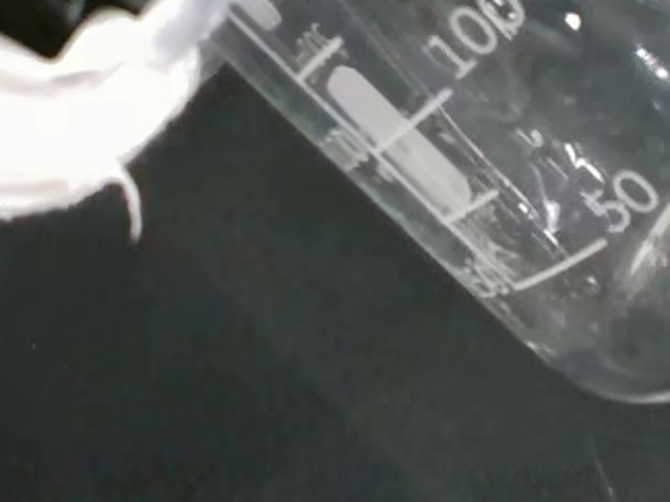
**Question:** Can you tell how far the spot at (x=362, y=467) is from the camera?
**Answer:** 268 mm

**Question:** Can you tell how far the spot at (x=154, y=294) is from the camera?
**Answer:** 259 mm

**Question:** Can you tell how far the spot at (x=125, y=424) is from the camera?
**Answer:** 253 mm

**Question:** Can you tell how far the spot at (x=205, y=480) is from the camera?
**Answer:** 257 mm

